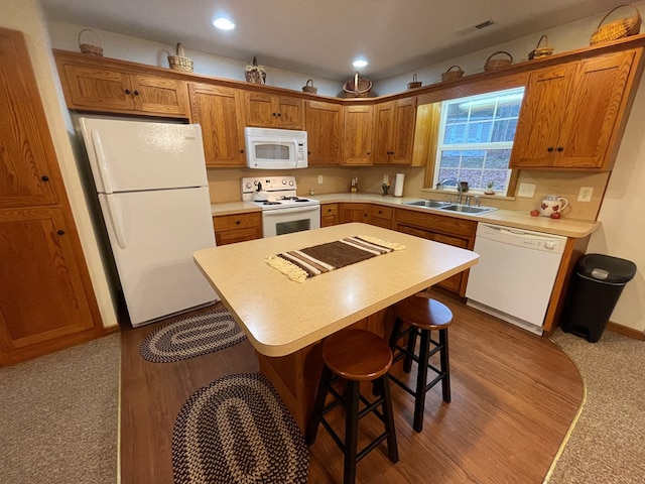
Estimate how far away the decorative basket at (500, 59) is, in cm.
236.3
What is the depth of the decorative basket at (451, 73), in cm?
264.8
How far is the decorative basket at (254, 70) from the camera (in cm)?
280.9
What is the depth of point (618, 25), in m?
1.78
